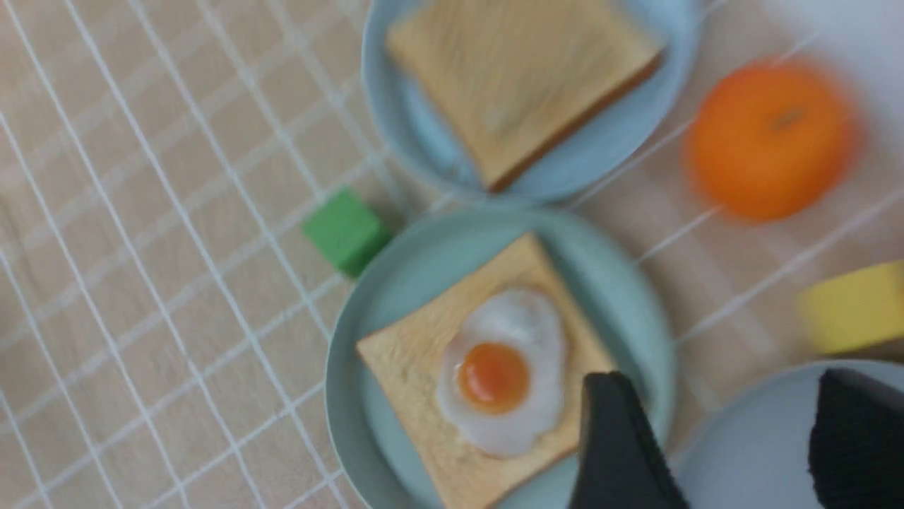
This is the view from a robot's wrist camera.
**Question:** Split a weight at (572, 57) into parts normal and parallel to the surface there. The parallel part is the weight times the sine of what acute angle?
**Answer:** 36°

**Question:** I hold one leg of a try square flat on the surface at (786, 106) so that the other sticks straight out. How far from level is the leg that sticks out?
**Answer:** 88°

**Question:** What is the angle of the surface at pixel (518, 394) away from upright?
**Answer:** 77°

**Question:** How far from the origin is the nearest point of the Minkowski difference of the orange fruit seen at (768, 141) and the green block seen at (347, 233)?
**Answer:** 16.4 cm

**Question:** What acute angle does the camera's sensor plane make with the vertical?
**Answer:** 75°

